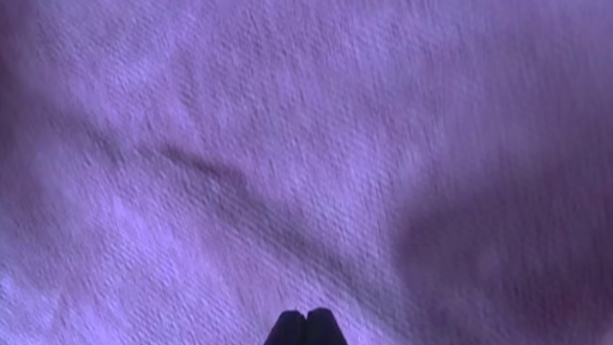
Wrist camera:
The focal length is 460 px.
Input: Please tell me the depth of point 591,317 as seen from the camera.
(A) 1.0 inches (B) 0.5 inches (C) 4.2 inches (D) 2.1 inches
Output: (C) 4.2 inches
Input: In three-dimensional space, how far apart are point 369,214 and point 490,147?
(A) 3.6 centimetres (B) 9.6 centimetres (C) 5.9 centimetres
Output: (A) 3.6 centimetres
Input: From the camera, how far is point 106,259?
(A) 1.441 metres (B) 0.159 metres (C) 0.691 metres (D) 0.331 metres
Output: (B) 0.159 metres
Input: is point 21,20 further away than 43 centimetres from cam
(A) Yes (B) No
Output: (B) No
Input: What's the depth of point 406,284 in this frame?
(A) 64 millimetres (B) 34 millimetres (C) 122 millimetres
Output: (C) 122 millimetres
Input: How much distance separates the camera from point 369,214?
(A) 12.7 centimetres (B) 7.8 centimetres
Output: (A) 12.7 centimetres
